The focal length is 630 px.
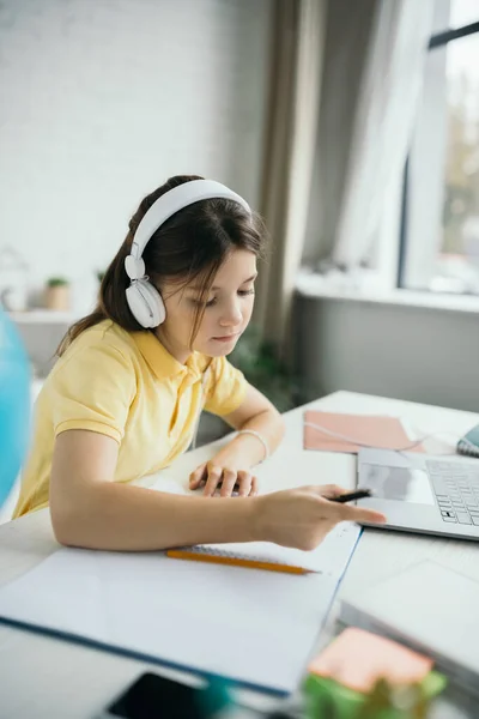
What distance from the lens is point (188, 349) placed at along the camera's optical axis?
1029 millimetres

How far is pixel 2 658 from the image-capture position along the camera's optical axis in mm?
496

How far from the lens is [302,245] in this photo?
3035 mm

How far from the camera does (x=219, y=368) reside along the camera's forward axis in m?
1.24

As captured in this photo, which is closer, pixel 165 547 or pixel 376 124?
pixel 165 547

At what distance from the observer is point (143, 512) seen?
2.25 feet

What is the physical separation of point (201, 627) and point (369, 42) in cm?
271

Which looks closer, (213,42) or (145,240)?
(145,240)

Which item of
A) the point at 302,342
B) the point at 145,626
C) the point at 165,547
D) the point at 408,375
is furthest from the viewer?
the point at 302,342

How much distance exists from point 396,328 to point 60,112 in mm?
1526

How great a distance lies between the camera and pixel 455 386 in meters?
2.30

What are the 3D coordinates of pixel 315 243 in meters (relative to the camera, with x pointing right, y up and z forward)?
(0.37, 0.57, 3.07)

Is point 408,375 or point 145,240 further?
point 408,375

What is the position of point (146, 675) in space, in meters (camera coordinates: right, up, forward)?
(-0.07, -0.23, 0.46)

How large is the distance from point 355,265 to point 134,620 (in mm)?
2386

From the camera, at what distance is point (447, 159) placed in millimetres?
2705

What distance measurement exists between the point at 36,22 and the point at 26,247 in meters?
0.79

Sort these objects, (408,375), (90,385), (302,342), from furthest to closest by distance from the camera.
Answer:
(302,342), (408,375), (90,385)

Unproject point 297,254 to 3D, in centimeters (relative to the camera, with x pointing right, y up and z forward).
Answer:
(26, 47, 282)

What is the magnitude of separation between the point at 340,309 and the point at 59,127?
1.34 m

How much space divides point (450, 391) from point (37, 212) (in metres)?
1.67

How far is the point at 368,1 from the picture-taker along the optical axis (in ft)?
9.00

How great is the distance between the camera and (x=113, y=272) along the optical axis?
3.39 ft
